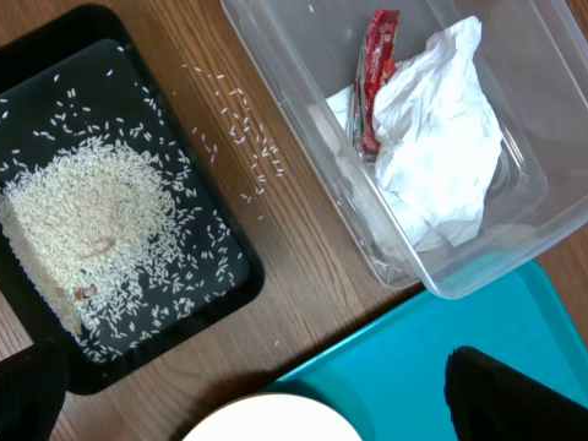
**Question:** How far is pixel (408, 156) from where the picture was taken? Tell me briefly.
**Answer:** The z-distance from the camera to pixel (408, 156) is 334 millimetres.

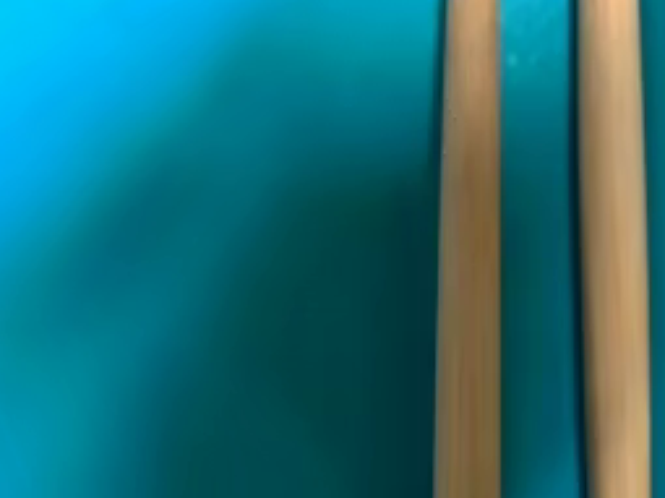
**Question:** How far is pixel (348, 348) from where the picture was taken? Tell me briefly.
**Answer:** The z-distance from the camera to pixel (348, 348) is 97 millimetres.

